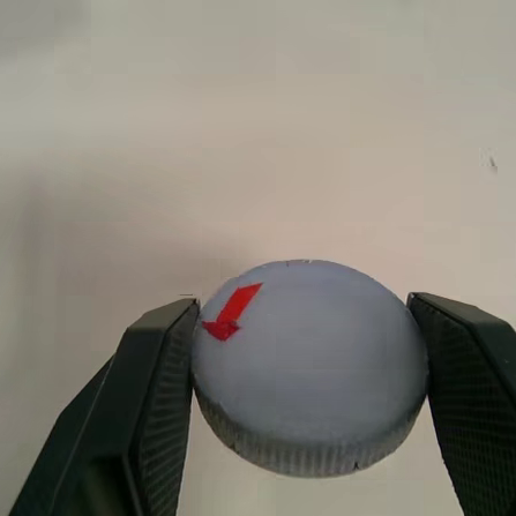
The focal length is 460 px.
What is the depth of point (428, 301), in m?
0.092
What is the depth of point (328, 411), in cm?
7.5
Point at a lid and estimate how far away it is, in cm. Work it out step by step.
Location: (309, 363)
Edge pixels: (192, 368), (428, 368)
Apparent span = 428 − 192 = 236 px
Actual span ≈ 4.5 cm
Depth = focal length × actual span / apparent span = 460 × 4.5 / 236 = 8.8 cm
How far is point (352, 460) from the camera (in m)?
0.074
